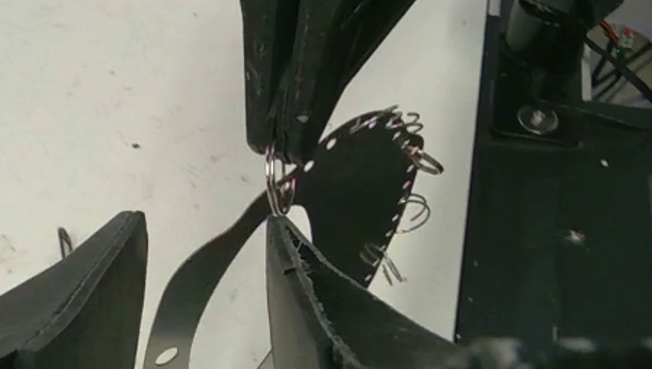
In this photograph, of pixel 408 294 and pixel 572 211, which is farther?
pixel 572 211

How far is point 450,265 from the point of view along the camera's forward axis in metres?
0.48

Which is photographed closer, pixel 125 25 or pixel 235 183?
pixel 235 183

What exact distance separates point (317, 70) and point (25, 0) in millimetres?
610

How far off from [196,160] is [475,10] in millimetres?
308

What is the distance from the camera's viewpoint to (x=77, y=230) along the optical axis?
0.49m

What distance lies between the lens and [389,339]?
0.08 m

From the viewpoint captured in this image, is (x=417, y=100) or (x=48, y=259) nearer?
(x=48, y=259)

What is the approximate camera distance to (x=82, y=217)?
502mm

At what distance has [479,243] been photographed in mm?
490

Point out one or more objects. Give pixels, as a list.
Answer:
- strip (188, 299)

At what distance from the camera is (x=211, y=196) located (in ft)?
1.68

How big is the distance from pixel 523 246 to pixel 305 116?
1.153 ft

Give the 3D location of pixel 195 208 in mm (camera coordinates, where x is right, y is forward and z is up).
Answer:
(-108, 507, -20)

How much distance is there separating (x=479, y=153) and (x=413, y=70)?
0.10 m

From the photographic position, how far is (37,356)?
6.5 cm

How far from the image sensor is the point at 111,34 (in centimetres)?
61.6

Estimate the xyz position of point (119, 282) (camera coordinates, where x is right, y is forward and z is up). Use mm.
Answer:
(-37, 108, -17)
